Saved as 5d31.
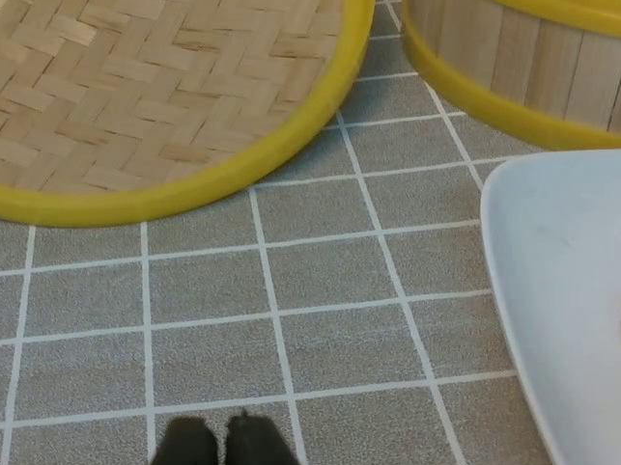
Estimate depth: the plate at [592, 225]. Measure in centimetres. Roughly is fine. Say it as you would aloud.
thirty-five centimetres
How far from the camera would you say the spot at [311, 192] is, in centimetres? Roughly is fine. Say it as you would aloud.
thirty-eight centimetres
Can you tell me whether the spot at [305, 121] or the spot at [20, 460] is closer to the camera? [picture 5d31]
the spot at [20, 460]
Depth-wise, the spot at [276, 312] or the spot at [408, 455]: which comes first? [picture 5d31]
the spot at [408, 455]
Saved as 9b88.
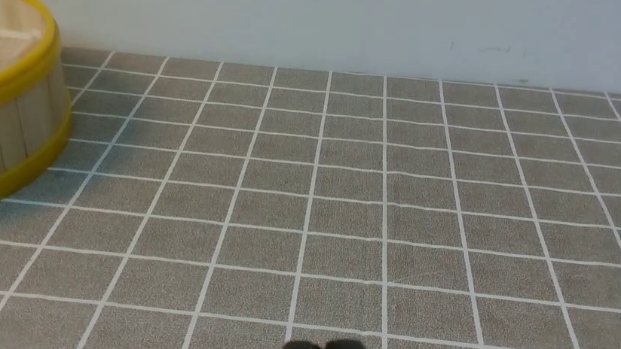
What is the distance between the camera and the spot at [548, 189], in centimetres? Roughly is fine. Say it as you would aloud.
forty-seven centimetres
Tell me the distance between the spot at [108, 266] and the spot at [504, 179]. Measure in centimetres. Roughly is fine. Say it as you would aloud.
twenty-seven centimetres
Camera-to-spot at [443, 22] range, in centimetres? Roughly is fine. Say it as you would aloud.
fifty-nine centimetres
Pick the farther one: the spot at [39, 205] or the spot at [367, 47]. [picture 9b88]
the spot at [367, 47]
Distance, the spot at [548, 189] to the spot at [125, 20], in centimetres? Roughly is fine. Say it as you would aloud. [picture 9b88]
thirty-eight centimetres
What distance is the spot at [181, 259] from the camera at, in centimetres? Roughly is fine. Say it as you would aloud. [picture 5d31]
thirty-five centimetres
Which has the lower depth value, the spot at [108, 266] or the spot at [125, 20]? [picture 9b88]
the spot at [108, 266]
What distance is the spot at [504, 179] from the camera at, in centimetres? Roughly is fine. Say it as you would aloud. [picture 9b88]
forty-eight centimetres
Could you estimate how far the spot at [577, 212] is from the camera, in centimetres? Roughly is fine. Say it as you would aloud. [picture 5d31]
thirty-five centimetres
